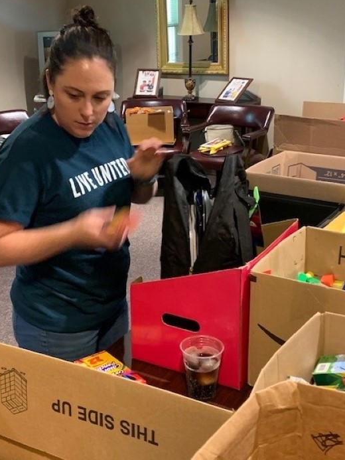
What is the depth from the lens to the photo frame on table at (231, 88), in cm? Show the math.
Opposite edges: (215, 102), (252, 78)
Physical size across the line of sight ~ 40.6 cm
Apparent size = sqrt((252 - 215)**2 + (102 - 78)**2) = 44 px
Focal length ~ 560 px
Distance from the camera = focal length * physical size / apparent size = 560 * 40.6 / 44 = 516.7 cm
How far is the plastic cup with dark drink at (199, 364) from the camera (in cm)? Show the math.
Opposite edges: (201, 335), (202, 401)
Physical size across the line of sight ~ 13.8 cm
Apparent size = sqrt((202 - 201)**2 + (401 - 335)**2) = 66 px
Distance from the camera = focal length * physical size / apparent size = 560 * 13.8 / 66 = 117.1 cm
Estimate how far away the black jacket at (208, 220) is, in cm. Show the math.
Opposite edges: (180, 153), (180, 277)
Physical size across the line of sight ~ 29.8 cm
Apparent size = 277 - 153 = 124 px
Distance from the camera = focal length * physical size / apparent size = 560 * 29.8 / 124 = 134.6 cm
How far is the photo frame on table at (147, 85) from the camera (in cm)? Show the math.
Opposite edges: (147, 68), (147, 97)
Physical size across the line of sight ~ 28.4 cm
Apparent size = 97 - 68 = 29 px
Distance from the camera = focal length * physical size / apparent size = 560 * 28.4 / 29 = 548.4 cm
